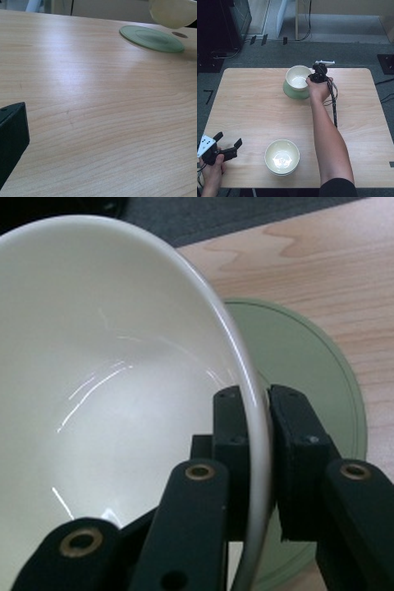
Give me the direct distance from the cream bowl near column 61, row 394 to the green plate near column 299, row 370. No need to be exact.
~5 in
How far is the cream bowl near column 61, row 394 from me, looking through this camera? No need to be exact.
Around 7 in.
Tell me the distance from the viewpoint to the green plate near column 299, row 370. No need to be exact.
Around 7 in.
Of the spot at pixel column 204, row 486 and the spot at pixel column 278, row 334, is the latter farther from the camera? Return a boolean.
True
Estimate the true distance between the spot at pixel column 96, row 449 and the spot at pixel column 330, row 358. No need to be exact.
Close to 5 in.
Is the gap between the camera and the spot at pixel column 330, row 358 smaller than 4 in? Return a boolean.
False
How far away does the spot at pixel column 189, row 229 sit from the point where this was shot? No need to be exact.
47 in, roughly.
